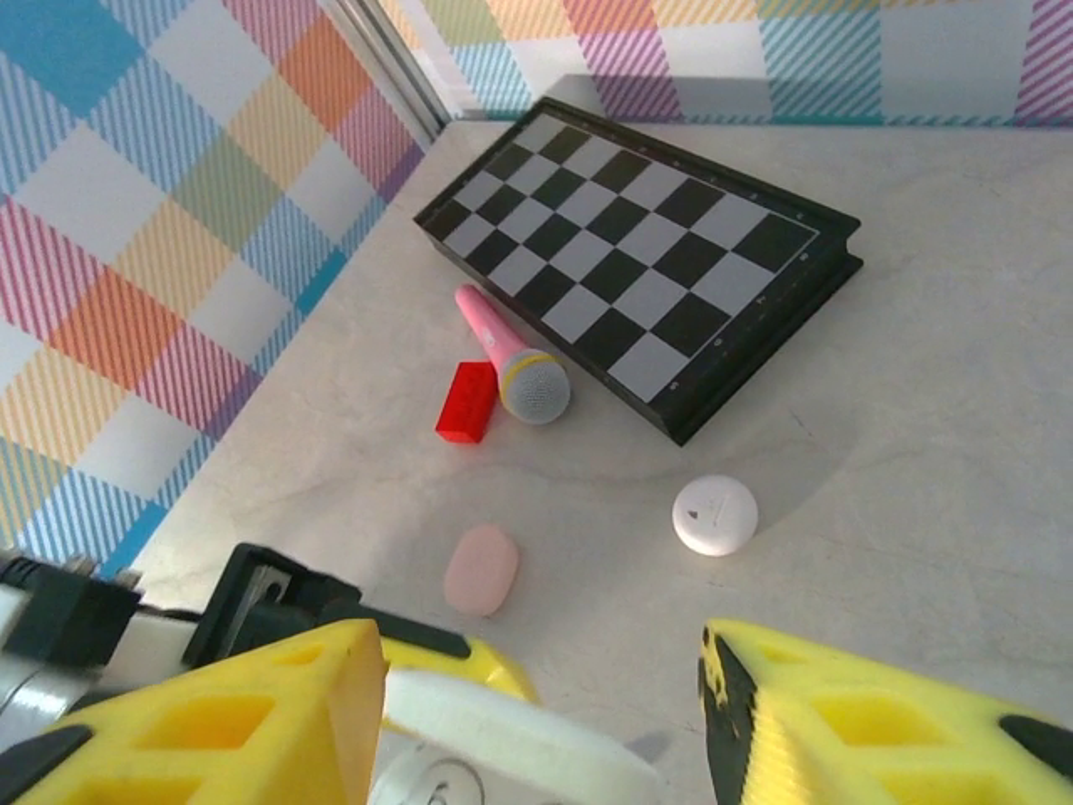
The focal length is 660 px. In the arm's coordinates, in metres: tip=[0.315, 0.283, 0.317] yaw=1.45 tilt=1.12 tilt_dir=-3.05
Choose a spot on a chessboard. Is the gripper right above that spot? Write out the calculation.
Chessboard: pixel (664, 267)
Spot straight below the gripper: (787, 801)
Offset right in the picture ≈ -0.007 m
Offset up in the picture ≈ 0.325 m
Picture right, in the arm's axes = (cos(yaw), sin(yaw)) = (cos(1.45), sin(1.45)) = (0.121, 0.993)
Picture up, in the arm's axes = (-sin(yaw), cos(yaw)) = (-0.993, 0.121)
Move = offset right × picture right + offset up × picture up = -0.007 × (0.121, 0.993) + 0.325 × (-0.993, 0.121) = (-0.324, 0.032) m
New position = tip + move = (0.315, 0.283) + (-0.324, 0.032) = (-0.009, 0.315) m
Distance to move = √((-0.324)² + 0.032²) = 0.326 m
Lined up (within 0.02 m)? 0.326 ≥ 0.02, so no
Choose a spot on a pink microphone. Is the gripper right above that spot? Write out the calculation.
Pink microphone: pixel (533, 384)
Spot straight below the gripper: (787, 801)
Offset right in the picture ≈ -0.112 m
Offset up in the picture ≈ 0.257 m
Picture right, in the arm's axes = (cos(yaw), sin(yaw)) = (cos(1.45), sin(1.45)) = (0.121, 0.993)
Picture up, in the arm's axes = (-sin(yaw), cos(yaw)) = (-0.993, 0.121)
Move = offset right × picture right + offset up × picture up = -0.112 × (0.121, 0.993) + 0.257 × (-0.993, 0.121) = (-0.269, -0.080) m
New position = tip + move = (0.315, 0.283) + (-0.269, -0.080) = (0.046, 0.203) m
Distance to move = √((-0.269)² + (-0.080)²) = 0.281 m
Lined up (within 0.02 m)? 0.281 ≥ 0.02, so no
